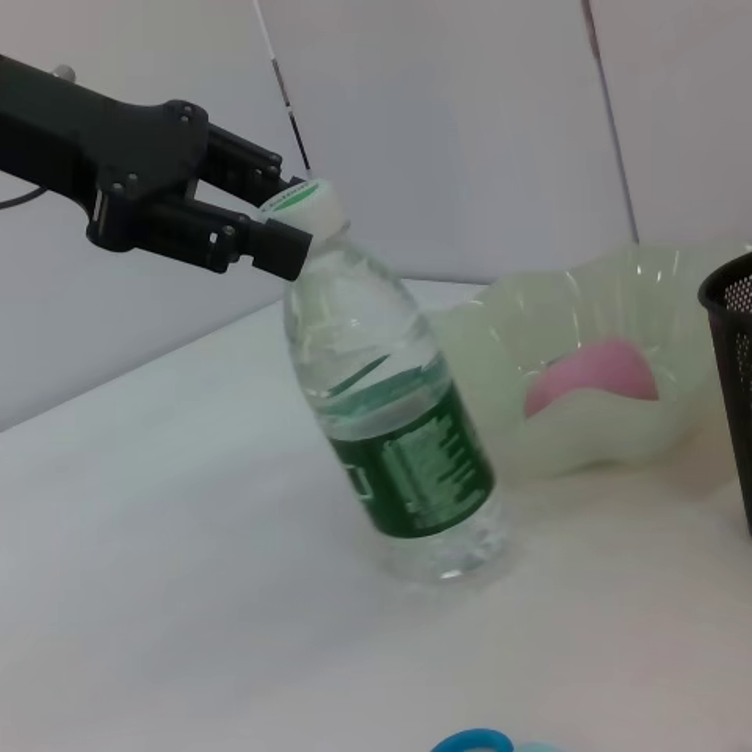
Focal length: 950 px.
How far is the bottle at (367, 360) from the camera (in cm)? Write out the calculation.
Real size ≈ 18.2 cm
Endpoints: (286, 192), (469, 572)
Apparent size = √((469 - 286)² + (572 - 192)²) = 422 px
Depth = focal length · real size / apparent size = 950 · 18.2 / 422 = 41.0 cm
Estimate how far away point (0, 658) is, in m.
0.487
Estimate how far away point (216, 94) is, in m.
0.928
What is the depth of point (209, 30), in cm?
91.4
